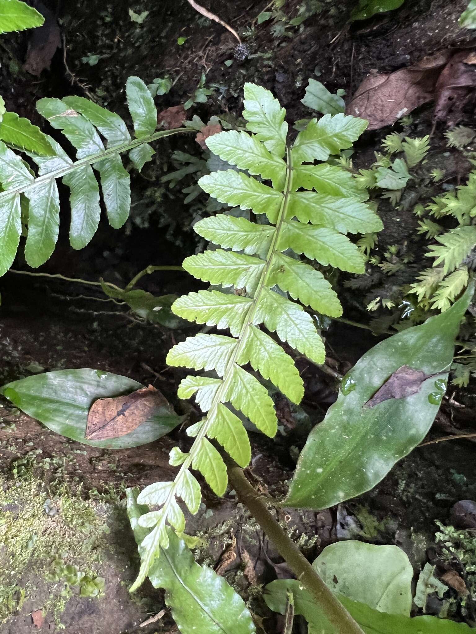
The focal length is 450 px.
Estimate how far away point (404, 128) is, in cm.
21.4
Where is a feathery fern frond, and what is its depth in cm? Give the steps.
Location: (257, 289)
Opposite edges: (135, 586), (314, 122)
Size in the image = sqrt((314 - 135)^2 + (586 - 122)^2) = 497 px
Real size ≈ 20.5 cm
Distance = focal length * real size / size in the image = 450 * 20.5 / 497 = 18.6 cm
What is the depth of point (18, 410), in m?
0.24
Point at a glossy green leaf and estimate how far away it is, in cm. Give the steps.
Location: (368, 575)
Opposite edges: (319, 556), (411, 594)
Size in the image = sqrt((411 - 319)^2 + (594 - 556)^2) = 100 px
Real size ≈ 4.9 cm
Distance = focal length * real size / size in the image = 450 * 4.9 / 100 = 22.1 cm
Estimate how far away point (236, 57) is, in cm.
24.8
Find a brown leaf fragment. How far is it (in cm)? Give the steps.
Location: (122, 413)
Opposite edges: (85, 430), (162, 395)
Size in the image = sqrt((162 - 85)^2 + (430 - 395)^2) = 85 px
Real size ≈ 4.6 cm
Distance = focal length * real size / size in the image = 450 * 4.6 / 85 = 24.4 cm
